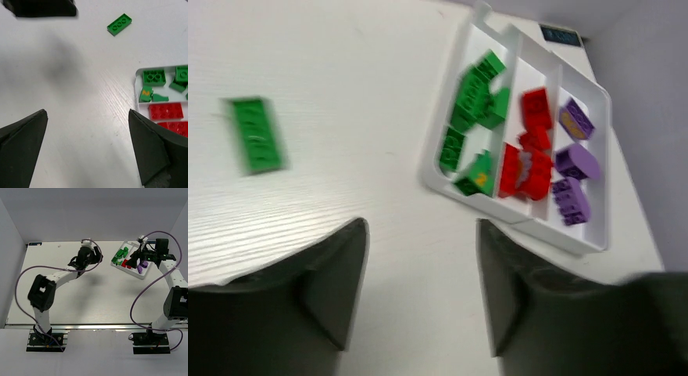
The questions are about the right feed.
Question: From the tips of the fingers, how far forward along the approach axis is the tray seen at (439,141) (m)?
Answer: about 0.156 m

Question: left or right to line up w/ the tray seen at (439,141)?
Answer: right

